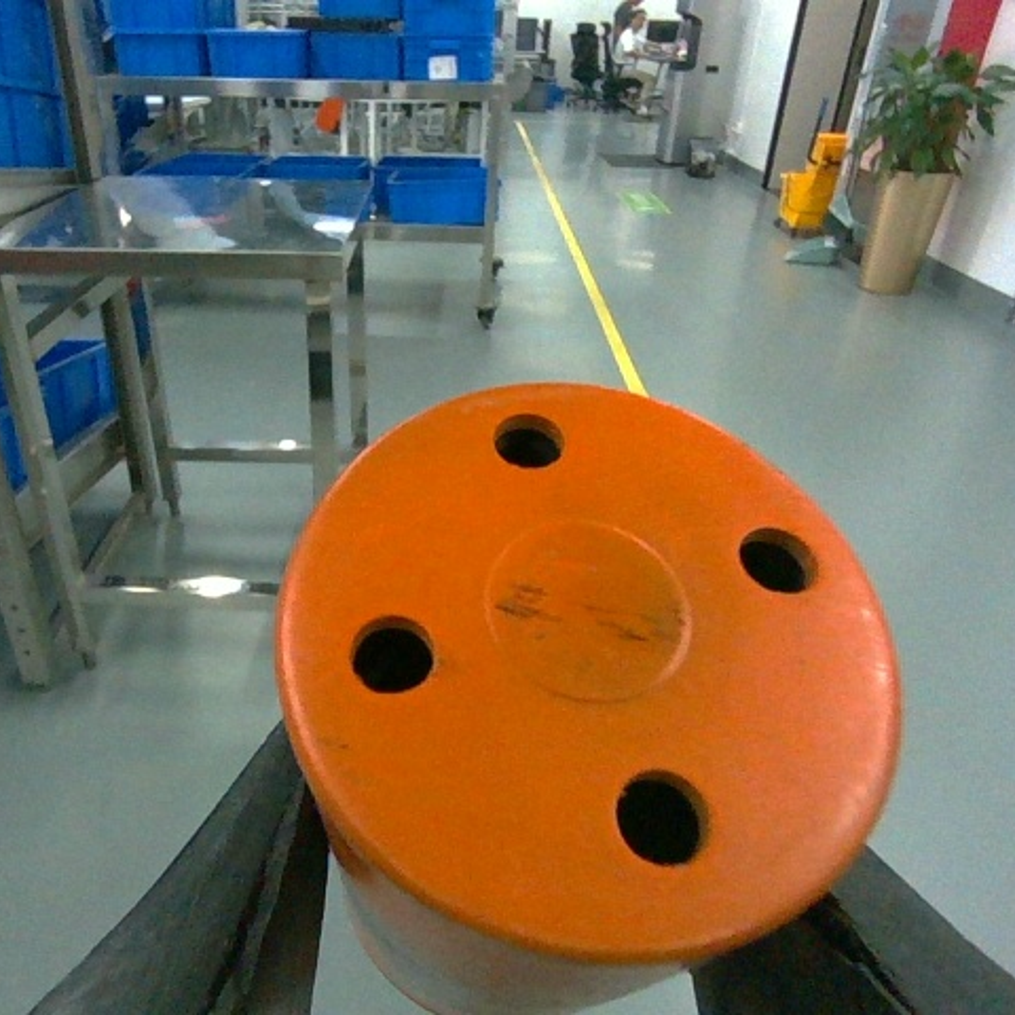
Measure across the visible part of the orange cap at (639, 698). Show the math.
Real size ≈ 5.0 cm
Endpoints: (295, 550), (882, 802)
Size in pixels = √((882 − 295)² + (802 − 550)²) = 639 px
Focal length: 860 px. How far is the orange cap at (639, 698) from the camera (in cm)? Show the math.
Distance = focal length × real size / size in pixels = 860 × 5.0 / 639 = 6.7 cm
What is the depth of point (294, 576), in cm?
7.0
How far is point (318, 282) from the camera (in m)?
1.206
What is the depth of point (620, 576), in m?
0.065
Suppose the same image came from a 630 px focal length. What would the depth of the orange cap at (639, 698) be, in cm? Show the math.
Distance = focal length × real size / size in pixels = 630 × 5.0 / 639 = 4.9 cm
